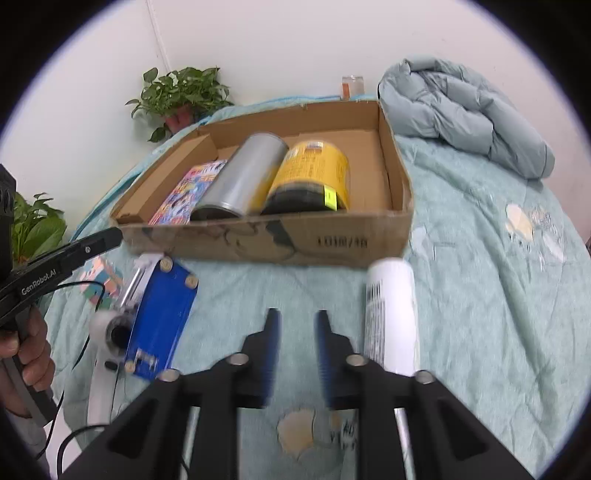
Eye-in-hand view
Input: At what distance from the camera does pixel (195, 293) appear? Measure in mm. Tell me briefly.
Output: Maybe 249 millimetres.
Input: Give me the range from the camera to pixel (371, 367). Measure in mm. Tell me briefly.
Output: 71 millimetres, roughly.
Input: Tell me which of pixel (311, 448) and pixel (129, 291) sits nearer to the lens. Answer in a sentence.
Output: Pixel (311, 448) is nearer the lens.
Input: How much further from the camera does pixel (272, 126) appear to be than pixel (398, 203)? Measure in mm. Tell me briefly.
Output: By about 224 millimetres.
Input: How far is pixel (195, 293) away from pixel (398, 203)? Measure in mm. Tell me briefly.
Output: About 254 millimetres, straight-line.
